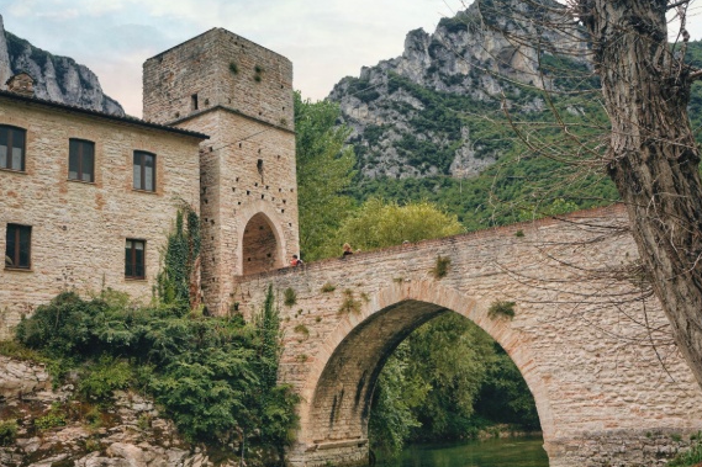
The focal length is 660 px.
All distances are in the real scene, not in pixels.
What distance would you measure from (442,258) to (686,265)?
37.4 ft

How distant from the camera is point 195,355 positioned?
17.5 meters

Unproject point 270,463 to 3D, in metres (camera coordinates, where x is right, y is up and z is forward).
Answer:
(-2.19, -6.31, 17.78)

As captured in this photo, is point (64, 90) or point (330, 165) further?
point (64, 90)

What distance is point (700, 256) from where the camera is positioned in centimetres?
406

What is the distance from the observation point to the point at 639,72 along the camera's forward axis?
4618mm

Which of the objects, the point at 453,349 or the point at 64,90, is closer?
the point at 453,349

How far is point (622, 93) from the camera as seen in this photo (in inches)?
184

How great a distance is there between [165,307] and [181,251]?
2310 mm

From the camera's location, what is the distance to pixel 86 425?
15.2 meters

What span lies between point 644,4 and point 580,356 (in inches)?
392

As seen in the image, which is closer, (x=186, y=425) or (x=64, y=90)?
(x=186, y=425)

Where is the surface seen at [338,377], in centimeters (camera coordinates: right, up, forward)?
(-36, -413, 1870)

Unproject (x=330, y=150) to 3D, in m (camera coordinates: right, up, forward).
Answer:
(-0.98, 3.84, 30.82)

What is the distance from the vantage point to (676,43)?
189 inches

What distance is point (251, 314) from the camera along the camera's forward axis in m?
19.7

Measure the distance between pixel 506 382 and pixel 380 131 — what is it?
41991 mm

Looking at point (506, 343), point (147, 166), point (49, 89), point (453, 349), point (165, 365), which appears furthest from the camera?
point (49, 89)

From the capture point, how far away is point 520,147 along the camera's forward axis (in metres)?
5.10

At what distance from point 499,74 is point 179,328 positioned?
572 inches

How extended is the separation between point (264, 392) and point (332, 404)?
203 cm

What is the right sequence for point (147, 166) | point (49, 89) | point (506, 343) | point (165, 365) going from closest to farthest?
point (506, 343)
point (165, 365)
point (147, 166)
point (49, 89)

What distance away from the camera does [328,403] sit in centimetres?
1875
